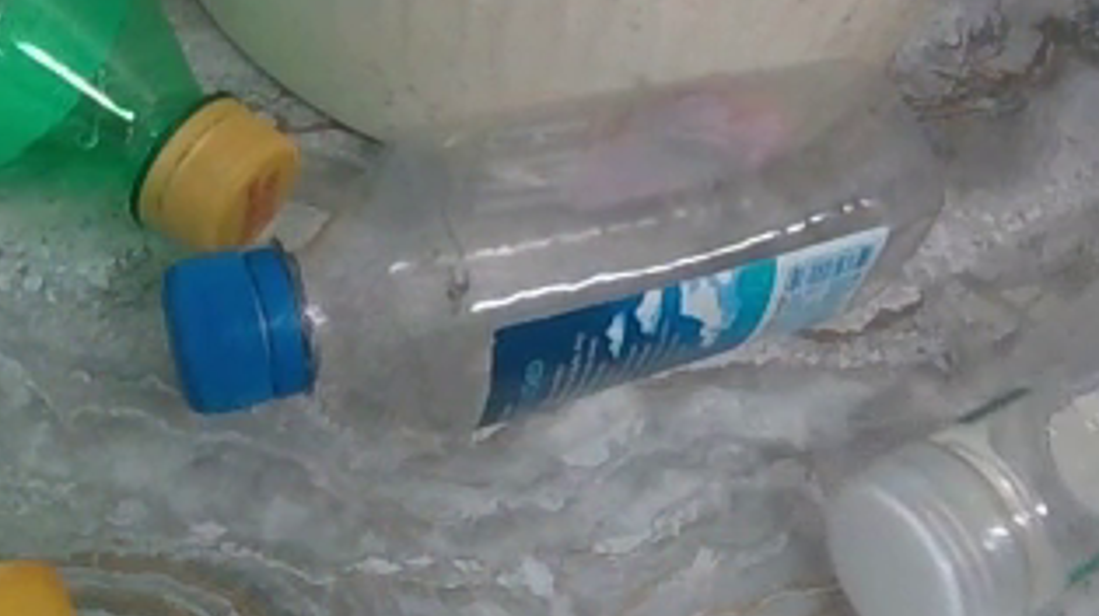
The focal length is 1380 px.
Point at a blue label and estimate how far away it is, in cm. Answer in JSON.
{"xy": [568, 355], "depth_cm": 27.0}
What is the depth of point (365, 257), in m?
0.264
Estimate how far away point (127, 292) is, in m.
0.295
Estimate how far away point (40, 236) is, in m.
0.298
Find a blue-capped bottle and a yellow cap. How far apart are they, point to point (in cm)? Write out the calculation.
Blue-capped bottle: at (530, 260), depth ≈ 26.6 cm
Yellow cap: at (218, 180), depth ≈ 27.3 cm
Gap across the image ≈ 6.5 cm
Depth gap = 27.3 - 26.6 = 0.7 cm
Straight-line distance = √(gap across the image² + depth gap²) = √(6.5² + 0.7²) = 6.5 cm
